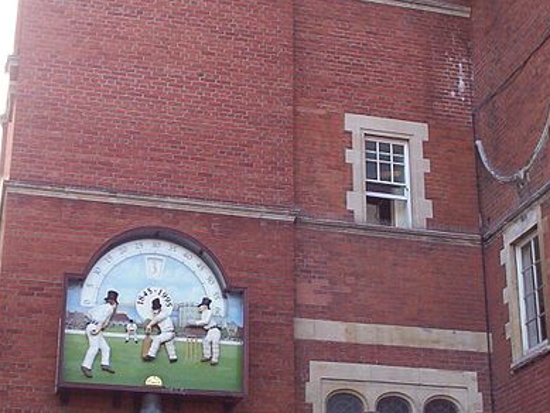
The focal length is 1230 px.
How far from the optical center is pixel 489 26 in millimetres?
20507

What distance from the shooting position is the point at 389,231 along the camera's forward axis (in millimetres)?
19193

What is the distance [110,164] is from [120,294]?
2.09 meters

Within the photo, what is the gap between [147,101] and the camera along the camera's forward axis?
61.6 ft

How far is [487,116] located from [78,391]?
26.6 feet

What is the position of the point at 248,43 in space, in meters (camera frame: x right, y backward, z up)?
(-0.43, -19.58, 2.60)

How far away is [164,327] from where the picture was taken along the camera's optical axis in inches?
675

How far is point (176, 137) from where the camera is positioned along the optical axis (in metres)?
18.7

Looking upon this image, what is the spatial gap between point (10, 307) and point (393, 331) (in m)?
5.69

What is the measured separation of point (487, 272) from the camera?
19.3 m

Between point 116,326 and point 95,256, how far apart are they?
42.2 inches

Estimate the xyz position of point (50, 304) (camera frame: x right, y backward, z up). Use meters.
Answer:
(-3.14, -17.18, -1.37)

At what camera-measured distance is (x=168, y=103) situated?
18848mm

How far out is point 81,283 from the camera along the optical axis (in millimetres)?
17127

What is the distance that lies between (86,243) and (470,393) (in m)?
6.17

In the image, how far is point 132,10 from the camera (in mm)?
19255

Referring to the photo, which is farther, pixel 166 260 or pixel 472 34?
pixel 472 34

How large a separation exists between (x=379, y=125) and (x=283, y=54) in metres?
1.94

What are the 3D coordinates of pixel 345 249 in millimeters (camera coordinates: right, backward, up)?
(1095, -18954, -668)
